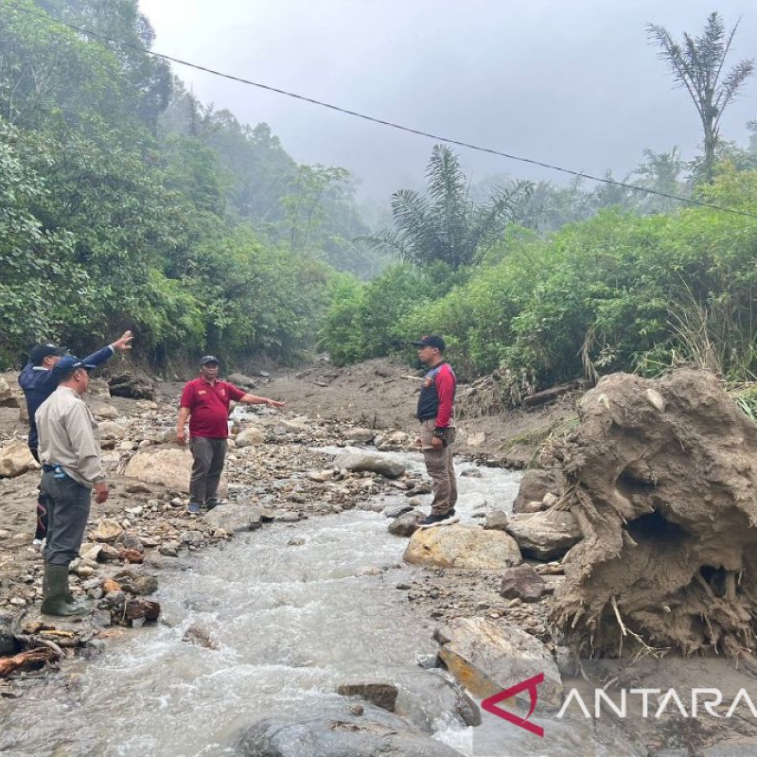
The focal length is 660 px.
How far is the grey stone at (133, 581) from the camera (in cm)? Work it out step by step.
Endpoints: (113, 578), (158, 587)
Actual size ≈ 40.0 cm
Size in pixels = √((158 − 113)² + (587 − 578)²) = 46 px
Depth = focal length × actual size / size in pixels = 660 × 40.0 / 46 = 573.9 cm
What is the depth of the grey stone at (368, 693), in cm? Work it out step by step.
Endpoints: (336, 687), (395, 707)
Actual size ≈ 36.3 cm
Size in pixels = √((395 − 336)² + (707 − 687)²) = 62 px
Depth = focal length × actual size / size in pixels = 660 × 36.3 / 62 = 386.4 cm
